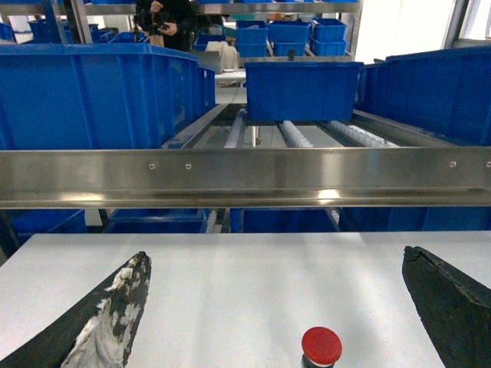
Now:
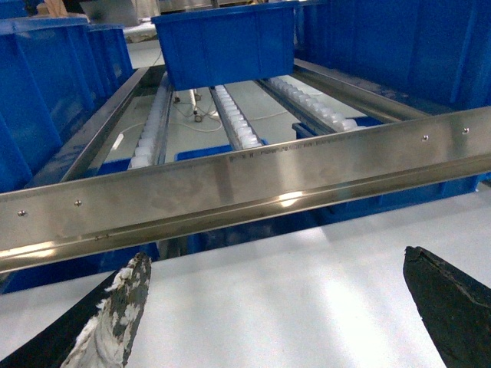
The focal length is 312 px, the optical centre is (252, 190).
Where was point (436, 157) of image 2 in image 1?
[463, 182]
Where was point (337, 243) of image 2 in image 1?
[372, 244]
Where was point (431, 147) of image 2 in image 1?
[458, 173]
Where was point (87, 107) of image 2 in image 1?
[188, 118]
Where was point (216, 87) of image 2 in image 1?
[284, 121]
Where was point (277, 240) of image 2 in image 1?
[320, 234]
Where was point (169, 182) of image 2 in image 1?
[252, 163]
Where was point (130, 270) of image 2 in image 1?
on the gripper
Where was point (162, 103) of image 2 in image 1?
[240, 126]
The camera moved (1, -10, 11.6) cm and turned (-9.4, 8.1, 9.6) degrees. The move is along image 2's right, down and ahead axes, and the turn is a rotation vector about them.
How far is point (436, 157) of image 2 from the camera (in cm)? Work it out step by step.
Same point in image 1: (463, 182)
Lens distortion: small
Without the rotation = (463, 182) rotated by (9.4, -8.1, -9.6) degrees = (400, 103)
Parallax in y = 103 - 157 = -54 px
Pixels from centre = 103 - 190 = -87 px
Depth = (focal length × move down - pixels from centre × move ahead) / parallax = (312 × (-10) - (-87) × 11.6) / (-54) = (-3120 - (-1009.2)) / (-54) = -2110.8 / (-54) = 39.1 cm
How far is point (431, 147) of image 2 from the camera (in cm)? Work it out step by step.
Same point in image 1: (458, 173)
Lens distortion: small
Without the rotation = (458, 173) rotated by (9.4, -8.1, -9.6) degrees = (395, 95)
Parallax in y = 95 - 147 = -52 px
Pixels from centre = 95 - 190 = -95 px
Depth = (focal length × move down - pixels from centre × move ahead) / parallax = (312 × (-10) - (-95) × 11.6) / (-52) = (-3120 - (-1102)) / (-52) = -2018 / (-52) = 38.8 cm
